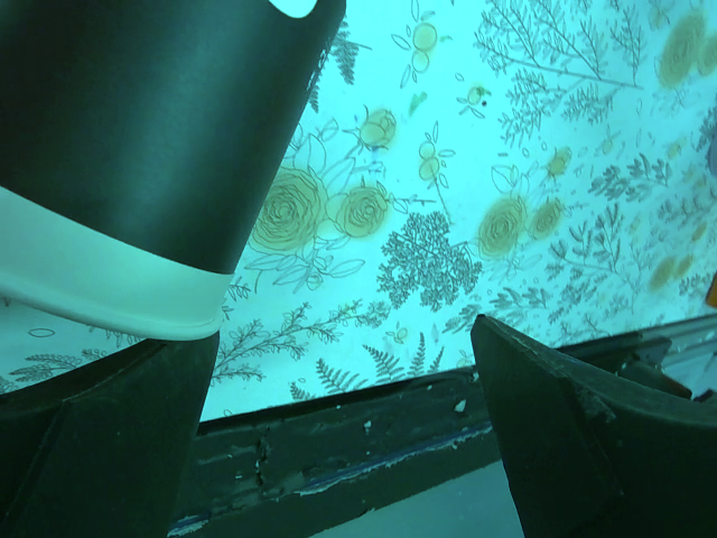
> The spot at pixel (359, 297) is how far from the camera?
around 24.0 centimetres
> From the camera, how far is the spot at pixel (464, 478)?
around 40.4 centimetres
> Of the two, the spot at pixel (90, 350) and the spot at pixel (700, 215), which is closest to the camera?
the spot at pixel (90, 350)
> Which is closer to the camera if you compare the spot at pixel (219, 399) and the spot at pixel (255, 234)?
the spot at pixel (255, 234)
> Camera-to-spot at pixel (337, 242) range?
around 21.8 centimetres
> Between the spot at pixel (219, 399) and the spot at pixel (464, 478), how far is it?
around 28.0 centimetres
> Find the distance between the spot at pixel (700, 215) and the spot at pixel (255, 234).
around 43.4 centimetres
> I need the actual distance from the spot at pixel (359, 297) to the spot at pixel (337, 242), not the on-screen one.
around 3.8 centimetres
